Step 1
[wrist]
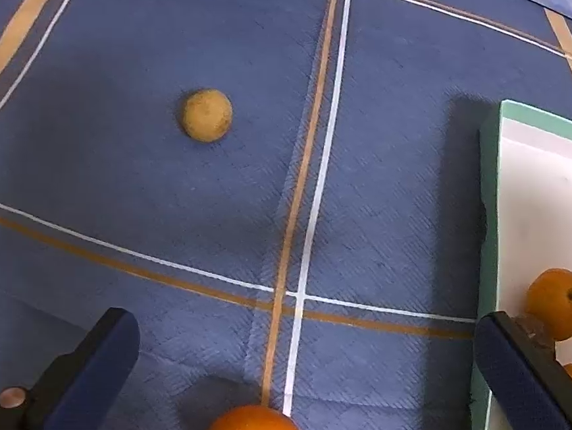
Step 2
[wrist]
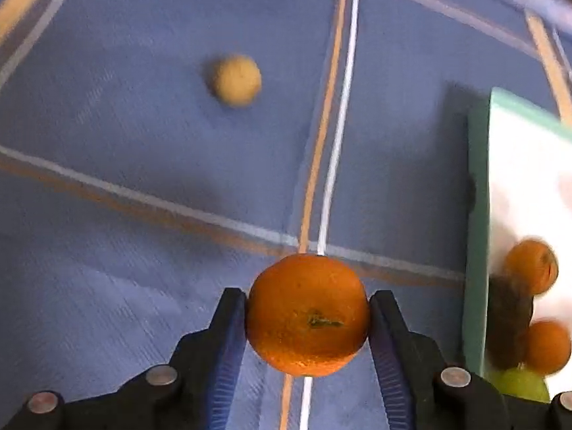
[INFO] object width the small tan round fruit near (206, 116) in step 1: 2.7 centimetres
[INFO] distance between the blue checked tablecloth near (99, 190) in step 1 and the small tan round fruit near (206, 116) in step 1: 6.6 centimetres
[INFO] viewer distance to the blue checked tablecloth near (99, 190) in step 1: 18.3 centimetres
